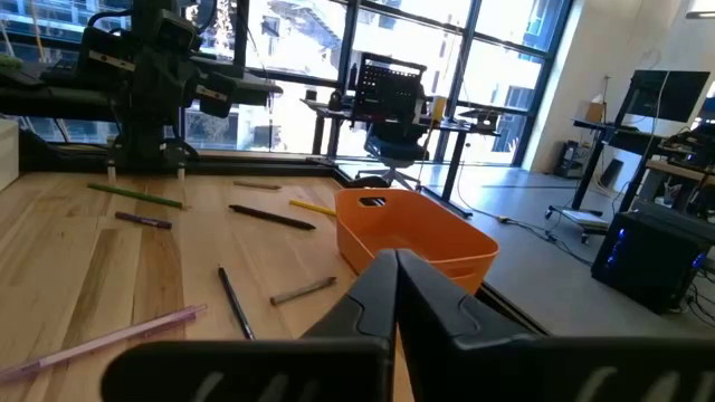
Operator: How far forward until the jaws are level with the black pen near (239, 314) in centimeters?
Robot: 19.0
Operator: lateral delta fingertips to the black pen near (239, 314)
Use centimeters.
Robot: 13.1 to the left
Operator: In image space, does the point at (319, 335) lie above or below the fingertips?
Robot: below
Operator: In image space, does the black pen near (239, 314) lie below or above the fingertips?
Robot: below
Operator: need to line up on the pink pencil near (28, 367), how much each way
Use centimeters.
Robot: 25.1 to the left / 14.7 down
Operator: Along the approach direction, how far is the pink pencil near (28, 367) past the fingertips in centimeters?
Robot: 10.2
